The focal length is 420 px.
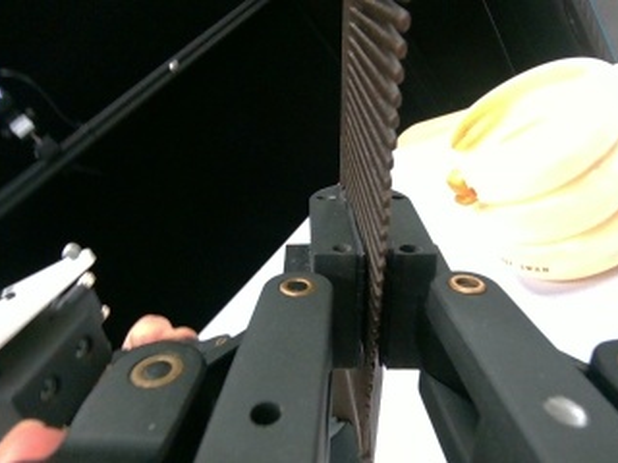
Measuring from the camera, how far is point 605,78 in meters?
0.197

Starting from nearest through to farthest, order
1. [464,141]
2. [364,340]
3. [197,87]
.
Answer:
[364,340], [464,141], [197,87]

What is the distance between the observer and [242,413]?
0.051m

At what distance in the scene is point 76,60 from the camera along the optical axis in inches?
41.64

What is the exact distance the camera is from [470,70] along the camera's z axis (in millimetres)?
1325

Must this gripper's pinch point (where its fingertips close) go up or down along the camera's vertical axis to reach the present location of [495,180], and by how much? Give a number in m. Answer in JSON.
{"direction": "up", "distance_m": 0.035}

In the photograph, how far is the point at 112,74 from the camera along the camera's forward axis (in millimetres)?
1097

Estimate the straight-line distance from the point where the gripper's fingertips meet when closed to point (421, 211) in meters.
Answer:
0.328

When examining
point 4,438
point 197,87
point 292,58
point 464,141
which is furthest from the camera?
point 292,58

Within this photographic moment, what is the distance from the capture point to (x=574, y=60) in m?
0.222

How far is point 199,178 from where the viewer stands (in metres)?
1.243

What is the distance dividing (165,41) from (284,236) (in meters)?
0.657

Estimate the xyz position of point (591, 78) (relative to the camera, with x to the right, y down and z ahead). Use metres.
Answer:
(0.140, -0.076, 0.200)

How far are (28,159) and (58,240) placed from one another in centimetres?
22.1

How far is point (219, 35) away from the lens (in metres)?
1.164

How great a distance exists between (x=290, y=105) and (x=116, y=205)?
592mm

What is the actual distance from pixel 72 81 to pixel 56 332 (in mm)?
1108

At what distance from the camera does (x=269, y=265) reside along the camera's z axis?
58.1 centimetres

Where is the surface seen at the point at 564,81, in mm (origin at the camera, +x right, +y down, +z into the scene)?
(142, -83, 225)

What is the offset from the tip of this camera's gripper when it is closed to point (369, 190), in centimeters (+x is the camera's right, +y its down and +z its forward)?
(-0.1, -1.7, -2.6)

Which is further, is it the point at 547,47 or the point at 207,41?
the point at 547,47

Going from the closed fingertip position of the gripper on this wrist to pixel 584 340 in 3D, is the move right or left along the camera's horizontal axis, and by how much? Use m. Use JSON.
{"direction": "right", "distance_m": 0.129}

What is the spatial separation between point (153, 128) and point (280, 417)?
1.231 meters

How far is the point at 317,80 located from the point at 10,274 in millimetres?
1024

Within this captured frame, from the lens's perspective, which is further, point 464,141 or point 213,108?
point 213,108

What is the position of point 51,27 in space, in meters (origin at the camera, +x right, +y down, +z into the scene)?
(-0.620, -0.491, 1.028)

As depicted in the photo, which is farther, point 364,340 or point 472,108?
point 472,108
